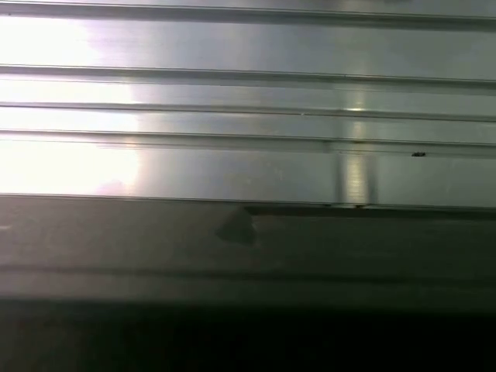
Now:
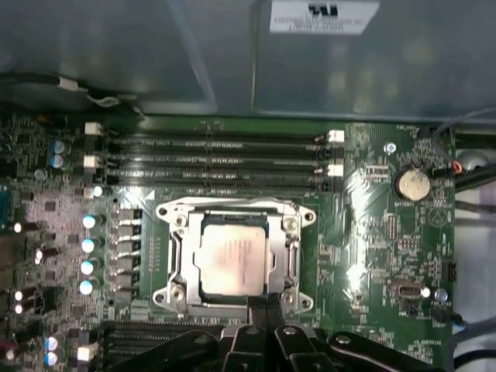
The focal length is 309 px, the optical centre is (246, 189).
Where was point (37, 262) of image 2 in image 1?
out of view
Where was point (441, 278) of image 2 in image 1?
out of view
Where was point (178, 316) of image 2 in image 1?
out of view
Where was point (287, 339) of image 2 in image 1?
on the gripper
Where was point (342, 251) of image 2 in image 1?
out of view
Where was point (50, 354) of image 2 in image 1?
out of view
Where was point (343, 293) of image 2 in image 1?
out of view
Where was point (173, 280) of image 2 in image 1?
out of view
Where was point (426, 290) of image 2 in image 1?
out of view
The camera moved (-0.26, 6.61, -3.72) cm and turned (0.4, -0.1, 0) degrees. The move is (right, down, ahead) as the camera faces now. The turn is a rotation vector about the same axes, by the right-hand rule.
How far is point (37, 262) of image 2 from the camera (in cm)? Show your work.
Same point in image 1: out of view, so can't triangulate
Estimated depth: about 19.6 cm
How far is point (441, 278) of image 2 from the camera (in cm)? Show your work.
Same point in image 1: out of view, so can't triangulate
Estimated depth: about 19.8 cm
